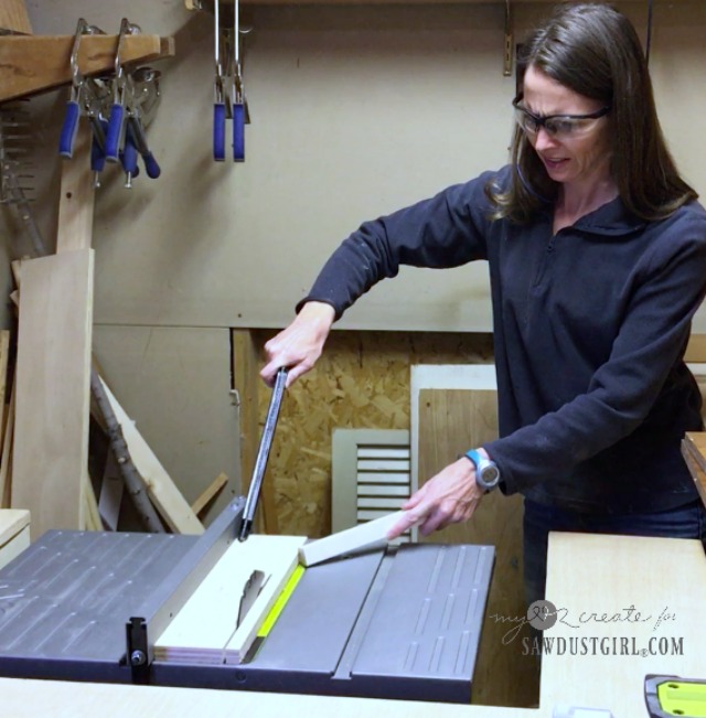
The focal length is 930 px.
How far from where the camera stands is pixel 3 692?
3.28ft

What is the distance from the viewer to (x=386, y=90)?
2.18 m

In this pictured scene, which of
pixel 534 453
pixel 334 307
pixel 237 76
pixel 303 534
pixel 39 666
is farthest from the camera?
pixel 303 534

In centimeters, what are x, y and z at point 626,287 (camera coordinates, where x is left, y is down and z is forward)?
(-40, -10, 136)

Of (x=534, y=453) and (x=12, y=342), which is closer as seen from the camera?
(x=534, y=453)

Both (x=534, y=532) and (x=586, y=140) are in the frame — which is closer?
(x=586, y=140)

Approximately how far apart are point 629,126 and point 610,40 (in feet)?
0.41

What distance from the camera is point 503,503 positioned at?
2.21m

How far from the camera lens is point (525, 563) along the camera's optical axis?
5.56ft

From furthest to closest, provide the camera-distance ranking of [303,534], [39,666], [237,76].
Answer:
[303,534], [237,76], [39,666]

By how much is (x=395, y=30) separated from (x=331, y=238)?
505 millimetres

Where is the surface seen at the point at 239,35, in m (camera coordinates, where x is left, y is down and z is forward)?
(0.26, -0.75, 2.16)

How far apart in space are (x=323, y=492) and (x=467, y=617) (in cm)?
138

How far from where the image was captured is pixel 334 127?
2.21 metres

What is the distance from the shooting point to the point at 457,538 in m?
2.24

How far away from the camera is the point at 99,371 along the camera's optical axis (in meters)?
2.41

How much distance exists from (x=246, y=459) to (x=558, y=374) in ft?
3.82

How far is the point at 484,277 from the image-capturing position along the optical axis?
2.23 m

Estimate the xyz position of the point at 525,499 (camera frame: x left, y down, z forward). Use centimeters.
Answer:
(-31, 25, 167)

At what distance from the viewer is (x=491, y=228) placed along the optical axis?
5.24ft

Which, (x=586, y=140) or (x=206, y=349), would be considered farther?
(x=206, y=349)

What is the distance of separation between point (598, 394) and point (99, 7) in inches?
63.2

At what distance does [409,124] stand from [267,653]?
1459 millimetres
